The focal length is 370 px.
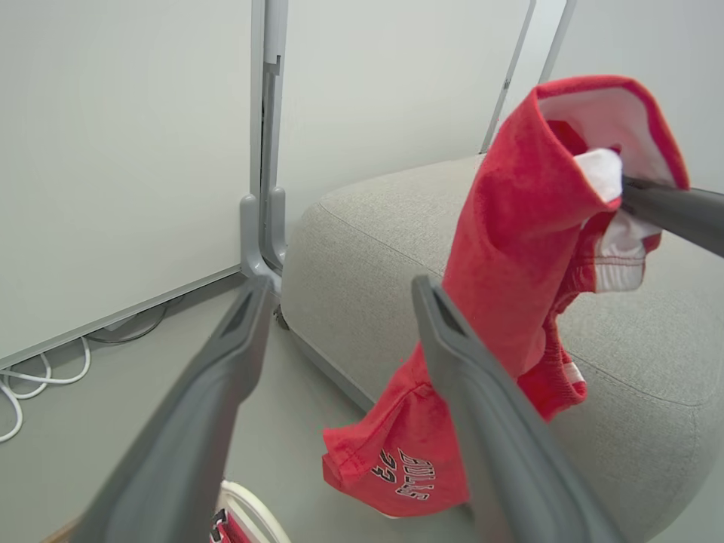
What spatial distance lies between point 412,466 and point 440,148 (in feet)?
3.966

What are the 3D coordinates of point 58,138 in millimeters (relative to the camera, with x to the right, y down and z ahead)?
(-401, -176, 458)

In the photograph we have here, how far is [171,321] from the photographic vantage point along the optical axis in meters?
0.756

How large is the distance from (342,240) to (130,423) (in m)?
0.440

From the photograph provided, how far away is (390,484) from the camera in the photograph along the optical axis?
0.823 ft

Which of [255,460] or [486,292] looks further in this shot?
[255,460]

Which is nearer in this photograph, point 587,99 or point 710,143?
point 587,99

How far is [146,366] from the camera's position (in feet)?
2.152

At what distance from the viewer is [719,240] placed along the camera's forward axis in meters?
0.143

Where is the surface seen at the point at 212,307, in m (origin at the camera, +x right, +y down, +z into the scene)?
(-0.332, 0.079, 0.809)

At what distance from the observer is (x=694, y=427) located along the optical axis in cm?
31.2

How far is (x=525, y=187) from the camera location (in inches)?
5.29

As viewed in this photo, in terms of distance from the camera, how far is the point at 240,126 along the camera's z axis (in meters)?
0.660

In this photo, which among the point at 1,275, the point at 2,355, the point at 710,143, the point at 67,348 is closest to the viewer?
the point at 1,275

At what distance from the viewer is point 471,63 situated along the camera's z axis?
1.167 meters

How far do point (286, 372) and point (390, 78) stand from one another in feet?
2.423

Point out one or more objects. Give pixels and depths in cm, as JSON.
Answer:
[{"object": "hanging garment", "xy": [520, 249], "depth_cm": 15.0}, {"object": "seat", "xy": [648, 363], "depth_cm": 33.8}]

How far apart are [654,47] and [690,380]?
1204mm
